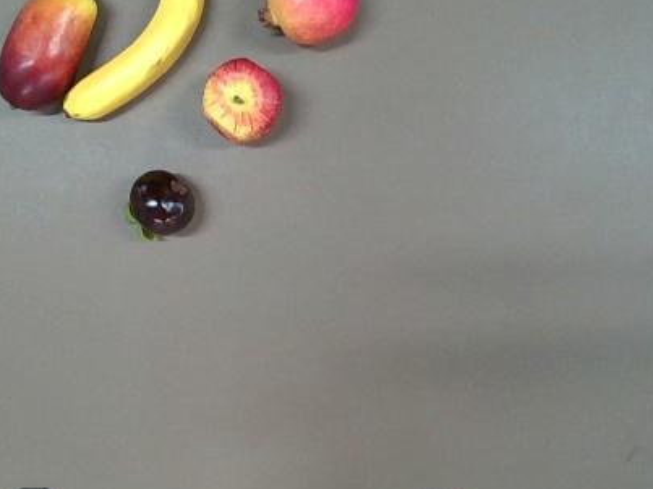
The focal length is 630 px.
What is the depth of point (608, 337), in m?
0.62
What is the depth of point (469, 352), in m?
0.63
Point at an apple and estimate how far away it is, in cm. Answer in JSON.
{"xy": [243, 93], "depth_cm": 53.7}
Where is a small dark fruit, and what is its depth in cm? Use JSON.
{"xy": [161, 206], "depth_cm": 56.6}
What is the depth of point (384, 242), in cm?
61.4
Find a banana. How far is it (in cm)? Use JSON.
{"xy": [143, 62], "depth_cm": 56.2}
